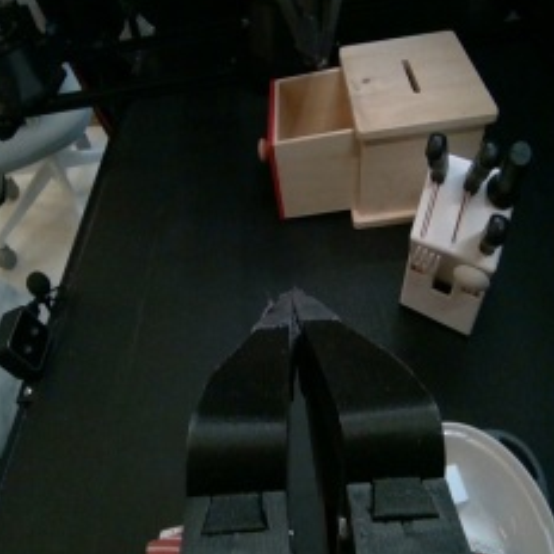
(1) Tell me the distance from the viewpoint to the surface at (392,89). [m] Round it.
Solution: 0.43
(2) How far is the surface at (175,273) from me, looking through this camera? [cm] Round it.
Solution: 48
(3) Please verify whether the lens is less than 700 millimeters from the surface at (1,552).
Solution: Yes
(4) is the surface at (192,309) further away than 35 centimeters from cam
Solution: Yes
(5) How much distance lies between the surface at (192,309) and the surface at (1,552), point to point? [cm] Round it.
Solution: 24
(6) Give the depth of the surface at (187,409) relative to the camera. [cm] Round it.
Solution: 38
